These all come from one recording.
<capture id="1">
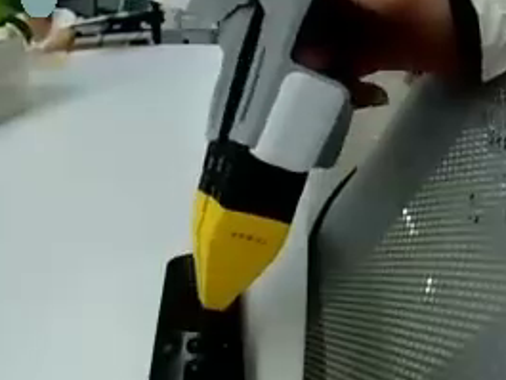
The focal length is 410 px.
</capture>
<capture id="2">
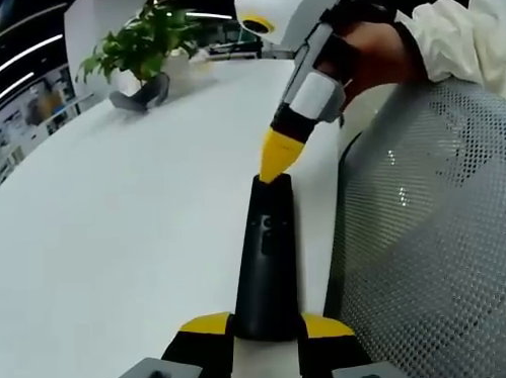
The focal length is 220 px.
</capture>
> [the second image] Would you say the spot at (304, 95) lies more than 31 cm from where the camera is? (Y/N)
N
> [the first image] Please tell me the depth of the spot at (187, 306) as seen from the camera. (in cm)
About 17.1 cm
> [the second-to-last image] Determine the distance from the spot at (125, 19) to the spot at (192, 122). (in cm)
About 148.2 cm
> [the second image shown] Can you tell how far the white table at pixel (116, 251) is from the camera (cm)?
About 17.3 cm
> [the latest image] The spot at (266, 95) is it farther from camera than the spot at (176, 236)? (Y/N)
Y
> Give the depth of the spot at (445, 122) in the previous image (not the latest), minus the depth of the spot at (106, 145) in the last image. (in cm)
-18.1 cm
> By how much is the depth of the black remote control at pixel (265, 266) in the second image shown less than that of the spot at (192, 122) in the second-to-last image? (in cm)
34.6 cm
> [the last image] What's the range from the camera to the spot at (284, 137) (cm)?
About 14.9 cm
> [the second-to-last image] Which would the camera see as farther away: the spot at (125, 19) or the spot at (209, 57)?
The spot at (125, 19)
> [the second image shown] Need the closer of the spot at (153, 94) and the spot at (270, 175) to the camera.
The spot at (270, 175)
